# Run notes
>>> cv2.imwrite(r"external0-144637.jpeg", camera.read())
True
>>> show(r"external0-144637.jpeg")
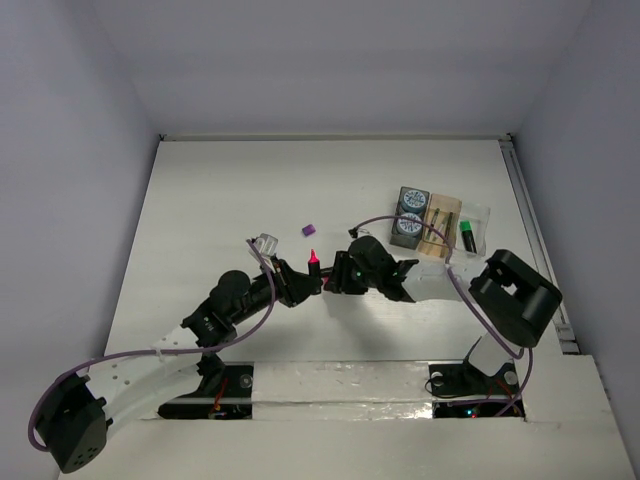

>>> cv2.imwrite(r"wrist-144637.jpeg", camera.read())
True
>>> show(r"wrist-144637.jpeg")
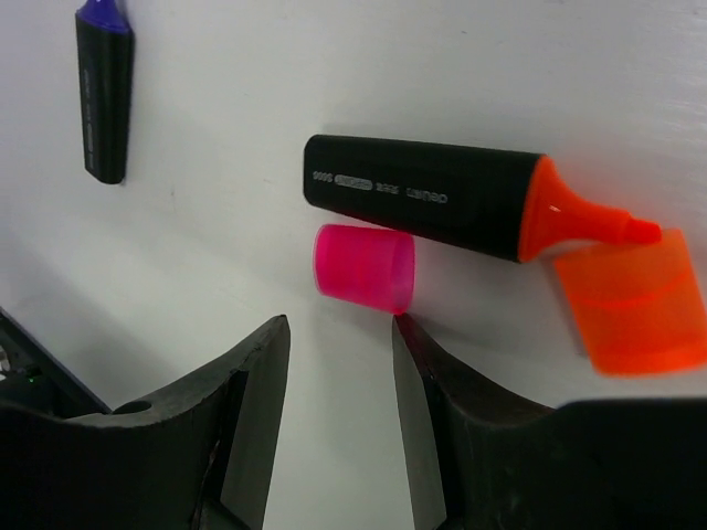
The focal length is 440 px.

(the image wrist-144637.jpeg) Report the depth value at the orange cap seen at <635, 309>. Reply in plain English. Its depth is about 99mm.
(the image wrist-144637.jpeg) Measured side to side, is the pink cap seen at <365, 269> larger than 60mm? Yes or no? No.
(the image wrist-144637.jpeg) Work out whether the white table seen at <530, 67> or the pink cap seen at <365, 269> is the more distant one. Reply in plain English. the pink cap
